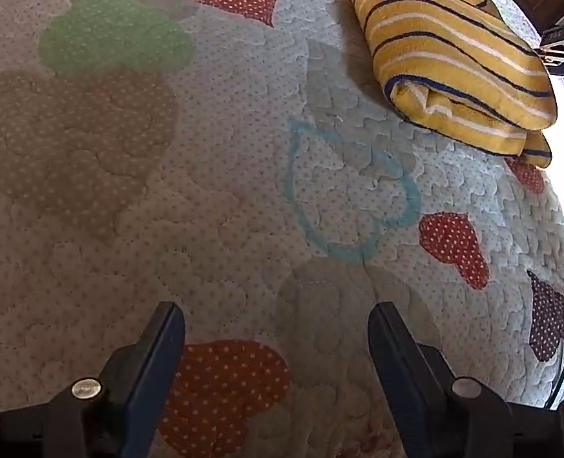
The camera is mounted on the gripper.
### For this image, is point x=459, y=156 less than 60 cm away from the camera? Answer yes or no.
yes

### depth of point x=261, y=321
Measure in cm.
16.7

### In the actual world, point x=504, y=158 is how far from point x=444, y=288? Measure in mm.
179

